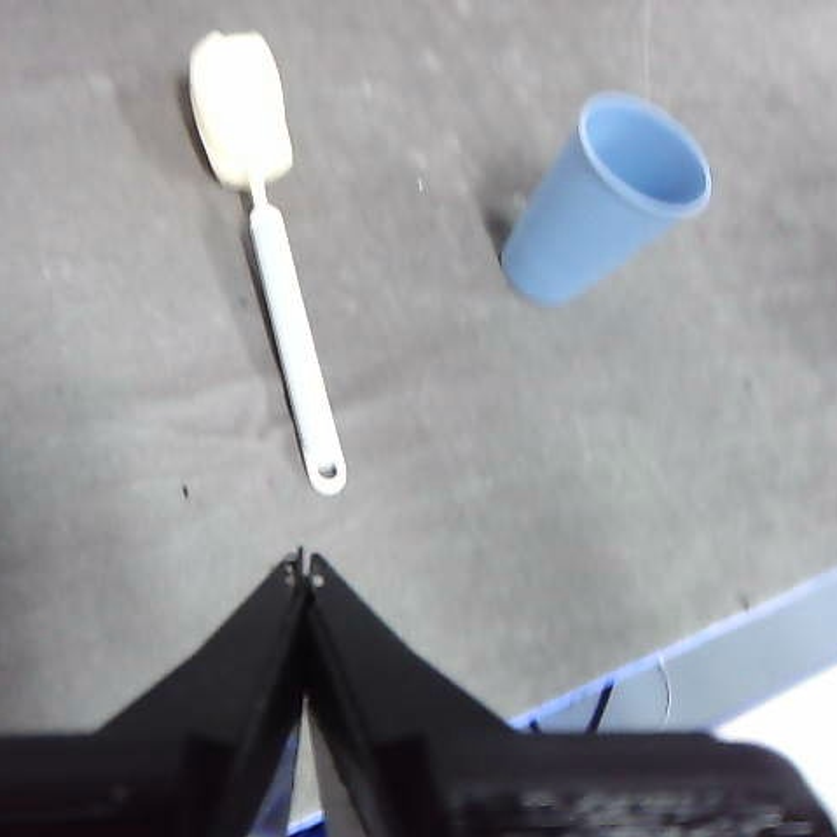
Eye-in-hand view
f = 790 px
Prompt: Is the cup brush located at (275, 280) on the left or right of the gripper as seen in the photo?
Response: The cup brush located at (275, 280) is positioned to the gripper's left.

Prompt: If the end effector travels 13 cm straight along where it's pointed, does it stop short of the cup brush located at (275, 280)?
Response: Yes

